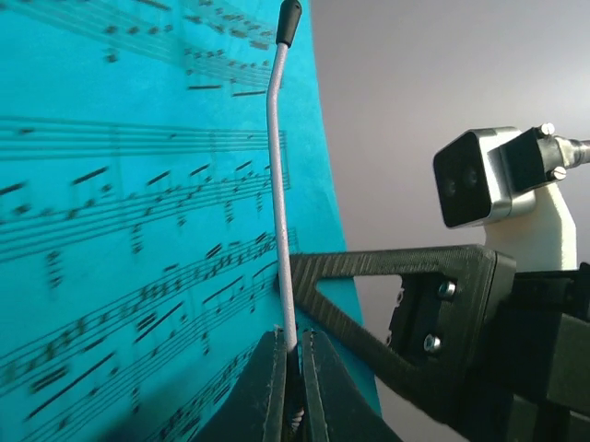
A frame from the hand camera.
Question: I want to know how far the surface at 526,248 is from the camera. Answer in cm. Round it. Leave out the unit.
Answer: 15

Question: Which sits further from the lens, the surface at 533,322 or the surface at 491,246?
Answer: surface at 491,246

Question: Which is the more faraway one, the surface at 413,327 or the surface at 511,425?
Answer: surface at 413,327

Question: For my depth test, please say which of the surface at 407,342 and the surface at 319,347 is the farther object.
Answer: surface at 407,342

